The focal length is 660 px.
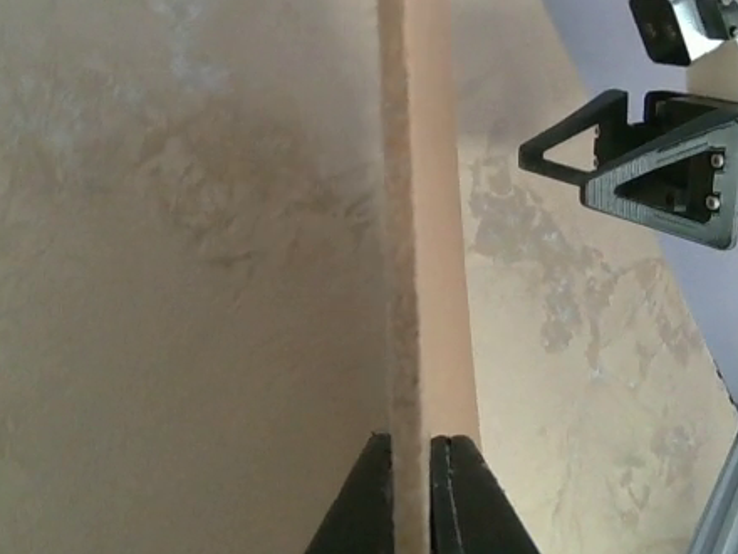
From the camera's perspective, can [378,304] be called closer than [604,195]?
No

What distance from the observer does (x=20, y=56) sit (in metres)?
0.28

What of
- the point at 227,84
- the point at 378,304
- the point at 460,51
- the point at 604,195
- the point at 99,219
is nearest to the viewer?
the point at 99,219

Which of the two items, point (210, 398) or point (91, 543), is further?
point (210, 398)

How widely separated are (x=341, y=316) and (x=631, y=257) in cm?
32.4

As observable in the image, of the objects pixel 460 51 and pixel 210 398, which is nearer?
pixel 210 398

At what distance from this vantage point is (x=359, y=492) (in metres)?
0.07

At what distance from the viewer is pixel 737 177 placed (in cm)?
29.5

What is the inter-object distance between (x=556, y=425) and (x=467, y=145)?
198 millimetres

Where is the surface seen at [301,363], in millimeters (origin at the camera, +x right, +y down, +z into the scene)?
(-32, 41, 323)

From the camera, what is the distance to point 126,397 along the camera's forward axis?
26.9 cm

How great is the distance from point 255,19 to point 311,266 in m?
0.14

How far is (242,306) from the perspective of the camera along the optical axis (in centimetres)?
31.2

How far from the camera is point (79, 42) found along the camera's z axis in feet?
0.96

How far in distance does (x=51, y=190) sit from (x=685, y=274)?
0.60m

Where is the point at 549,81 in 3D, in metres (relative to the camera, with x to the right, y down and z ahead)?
(0.154, -0.167, 0.544)

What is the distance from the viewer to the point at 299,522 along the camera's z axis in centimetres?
30.2

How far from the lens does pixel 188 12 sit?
33.2cm

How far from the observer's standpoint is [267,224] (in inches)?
13.05

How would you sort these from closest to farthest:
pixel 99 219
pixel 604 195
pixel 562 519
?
pixel 99 219, pixel 604 195, pixel 562 519

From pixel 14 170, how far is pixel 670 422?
1.621 ft

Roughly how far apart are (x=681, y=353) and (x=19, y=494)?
1.703 feet

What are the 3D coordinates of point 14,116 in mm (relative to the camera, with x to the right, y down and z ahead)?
(-142, -65, 268)
